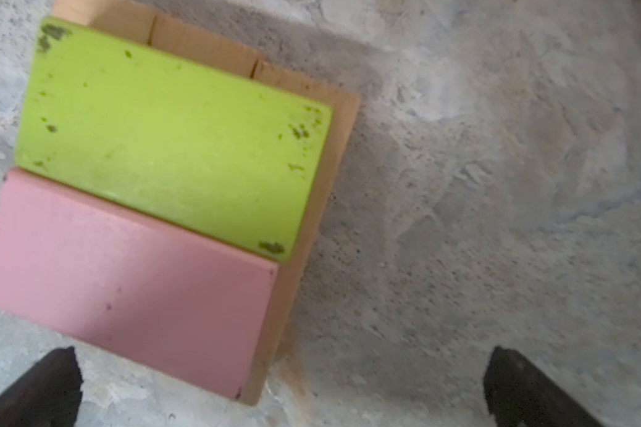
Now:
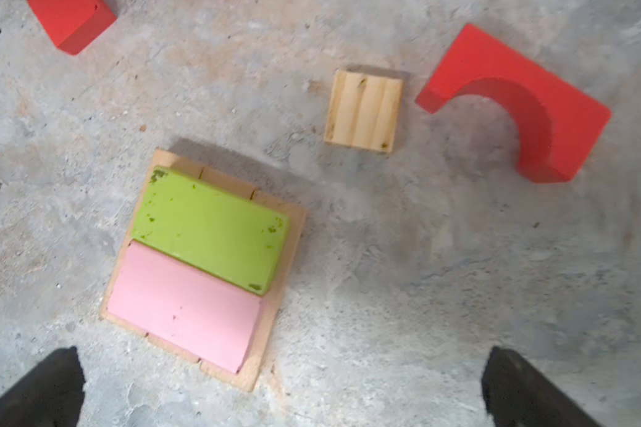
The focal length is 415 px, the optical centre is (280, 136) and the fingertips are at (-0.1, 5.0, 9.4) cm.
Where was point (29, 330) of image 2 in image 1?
out of view
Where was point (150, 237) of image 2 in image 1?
[53, 163]
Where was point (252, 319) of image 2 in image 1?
[262, 303]
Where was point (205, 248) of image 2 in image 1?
[166, 178]
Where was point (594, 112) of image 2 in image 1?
out of view
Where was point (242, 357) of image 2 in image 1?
[246, 372]
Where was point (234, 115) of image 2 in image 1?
out of view
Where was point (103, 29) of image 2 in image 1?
out of view
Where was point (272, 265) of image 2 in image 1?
[301, 201]
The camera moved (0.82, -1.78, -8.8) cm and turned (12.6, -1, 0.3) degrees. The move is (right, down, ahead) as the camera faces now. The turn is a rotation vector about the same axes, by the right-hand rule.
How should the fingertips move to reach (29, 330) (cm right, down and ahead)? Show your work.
Match in image 1: out of view, so can't triangulate
Depth ≈ 20.5 cm
Right of the camera ≈ -12.4 cm
Down from the camera ≈ 8.9 cm
From the fingertips = (right, down, depth) − fingertips = (-12.4, 8.9, 20.5) − (-0.1, 5.0, 9.4) = (-12.3, 3.9, 11.1) cm
Between the fingers? no
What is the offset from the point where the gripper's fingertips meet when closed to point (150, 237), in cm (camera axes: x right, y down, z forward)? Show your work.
Match in image 1: (53, 163)
Lens distortion: small
Without the rotation = (53, 163) rotated by (-12.6, 1, -0.3) degrees = (54, 258)
Shift in x = 54 − 150 = -96 px
Pixels from centre = 54 − 280 = -226 px
Depth = (focal length × move right − pixels from centre × move ahead) ÷ shift = (415 × 0.82 − (-226) × (-8.8)) ÷ (-96) = (340.3 − 1988.8) ÷ (-96) = -1648.5 ÷ (-96) = 17.2 cm
Right of the camera ≈ -5.3 cm
Down from the camera ≈ 3.9 cm
From the fingertips = (right, down, depth) − fingertips = (-5.3, 3.9, 17.2) − (-0.1, 5.0, 9.4) = (-5.2, -1.1, 7.8) cm
Between the fingers? no
